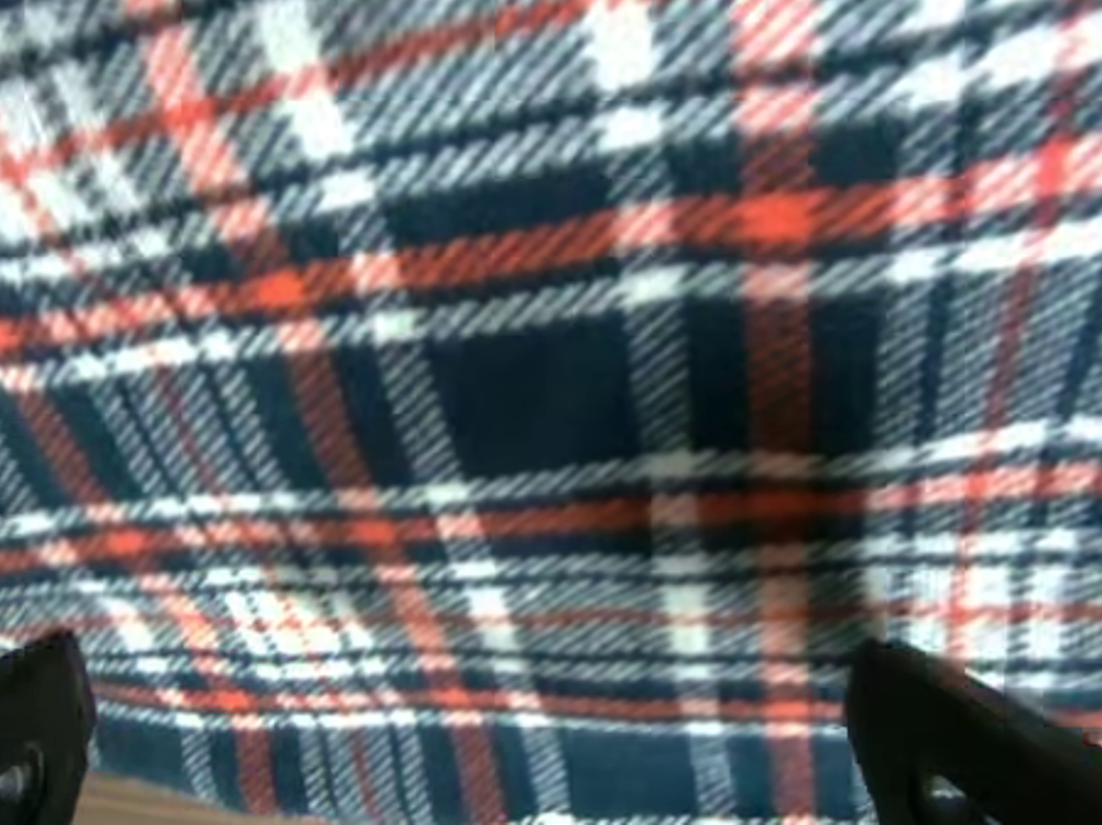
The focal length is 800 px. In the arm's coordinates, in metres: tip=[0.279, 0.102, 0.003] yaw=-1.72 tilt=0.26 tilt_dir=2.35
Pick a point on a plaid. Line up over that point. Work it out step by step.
Plaid: pixel (486, 336)
Where the gripper would land: (501, 589)
Offset right in the picture ≈ -0.003 m
Offset up in the picture ≈ 0.040 m
Picture right, in the arm's axes = (cos(yaw), sin(yaw)) = (cos(-1.72), sin(-1.72)) = (-0.149, -0.989)
Picture up, in the arm's axes = (-sin(yaw), cos(yaw)) = (0.989, -0.149)
Move = offset right * picture right + offset up * picture up = -0.003 * (-0.149, -0.989) + 0.040 * (0.989, -0.149) = (0.040, -0.003) m
Goal = tip + move = (0.279, 0.102) + (0.040, -0.003) = (0.319, 0.099) m
Distance to move = sqrt(0.040^2 + (-0.003)^2) = 0.040 m
Lined up before moving (within 0.02 m)? 0.040 >= 0.02, so no
